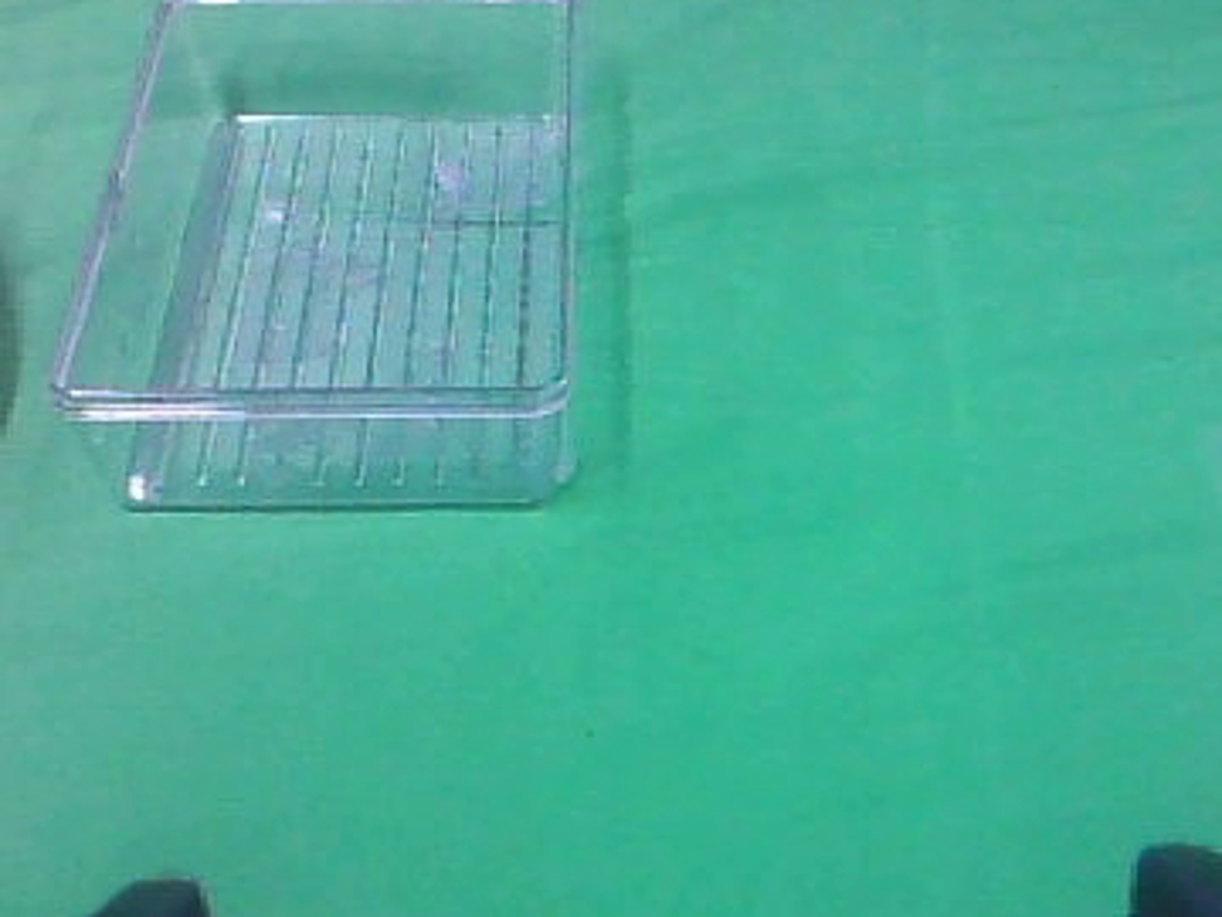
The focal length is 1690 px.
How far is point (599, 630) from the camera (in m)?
0.44
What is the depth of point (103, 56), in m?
0.59
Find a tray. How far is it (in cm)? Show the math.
Location: (351, 232)
Edge pixels: (91, 244), (576, 238)
Apparent size = sqrt((576 - 91)**2 + (244 - 238)**2) = 485 px
Actual size ~ 14.3 cm
Depth = focal length * actual size / apparent size = 1690 * 14.3 / 485 = 49.8 cm
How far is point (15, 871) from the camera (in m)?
0.40
